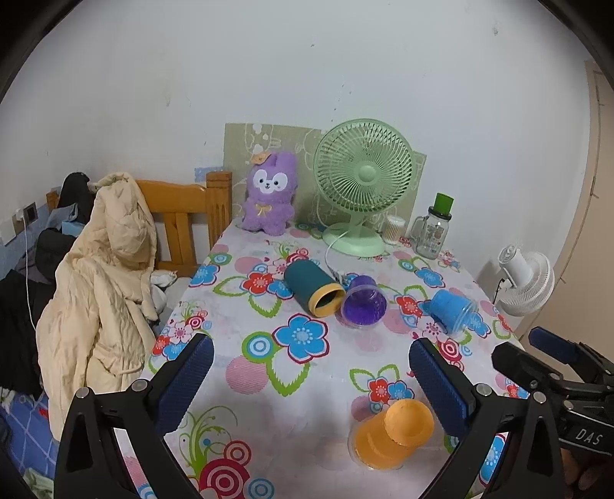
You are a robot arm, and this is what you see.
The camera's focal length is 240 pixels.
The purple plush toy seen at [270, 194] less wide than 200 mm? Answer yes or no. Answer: yes
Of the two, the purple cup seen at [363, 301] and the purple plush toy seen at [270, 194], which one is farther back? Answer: the purple plush toy
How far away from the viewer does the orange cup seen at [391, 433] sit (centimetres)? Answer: approx. 15.9 cm
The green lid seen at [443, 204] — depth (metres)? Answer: approx. 0.555 m
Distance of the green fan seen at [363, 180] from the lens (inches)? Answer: approx. 17.4 in
